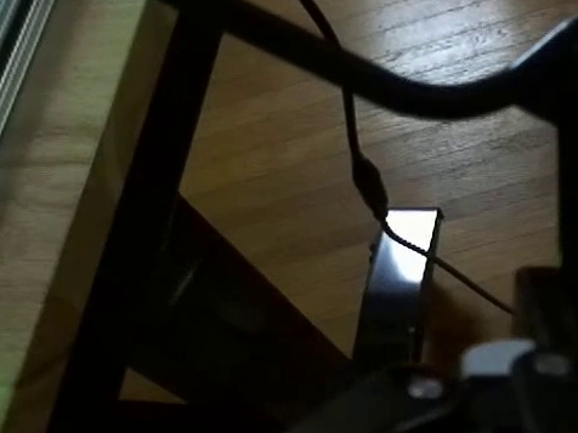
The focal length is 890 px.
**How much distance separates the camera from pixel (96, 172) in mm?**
491 mm

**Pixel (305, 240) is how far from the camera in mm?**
1291 mm

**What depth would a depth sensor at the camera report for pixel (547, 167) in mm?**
1198 mm

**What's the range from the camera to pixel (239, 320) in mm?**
666 mm

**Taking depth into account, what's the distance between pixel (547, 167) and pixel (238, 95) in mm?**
534 mm

